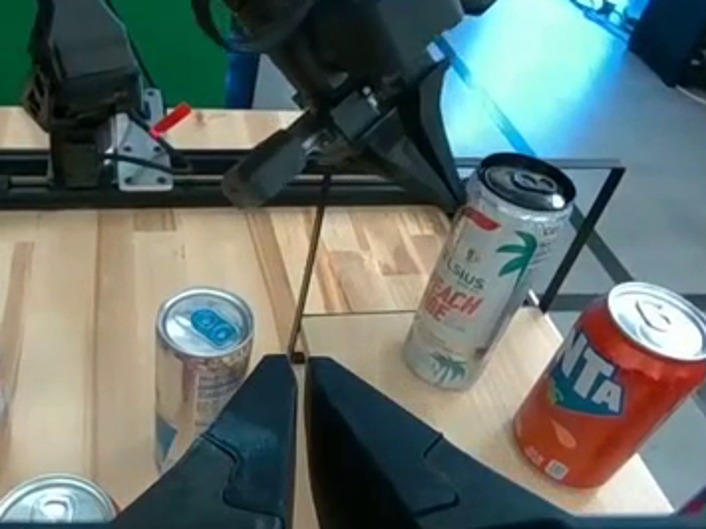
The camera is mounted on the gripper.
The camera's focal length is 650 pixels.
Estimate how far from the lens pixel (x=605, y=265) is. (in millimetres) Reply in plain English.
Pixel (x=605, y=265) appears at a camera distance of 2173 mm.
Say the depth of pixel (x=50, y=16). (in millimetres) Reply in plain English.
From where the picture was taken, pixel (x=50, y=16) is about 466 mm away.
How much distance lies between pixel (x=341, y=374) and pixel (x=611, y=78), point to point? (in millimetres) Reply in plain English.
As the crow flies, pixel (x=341, y=374) to pixel (x=611, y=78) is 3569 mm.
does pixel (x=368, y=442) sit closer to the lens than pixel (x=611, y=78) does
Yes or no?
Yes.
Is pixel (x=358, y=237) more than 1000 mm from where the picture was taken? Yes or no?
No.
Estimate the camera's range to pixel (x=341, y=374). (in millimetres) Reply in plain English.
Seen from the camera, pixel (x=341, y=374) lies at a depth of 96 mm.
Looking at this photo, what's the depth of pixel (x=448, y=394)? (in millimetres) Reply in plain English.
The distance from the camera to pixel (x=448, y=394) is 452 mm.
